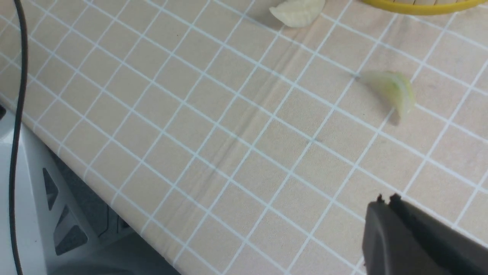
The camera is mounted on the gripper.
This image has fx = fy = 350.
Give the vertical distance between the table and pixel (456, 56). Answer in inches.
Approximately 0.0 inches.
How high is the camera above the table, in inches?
Approximately 13.4 inches.
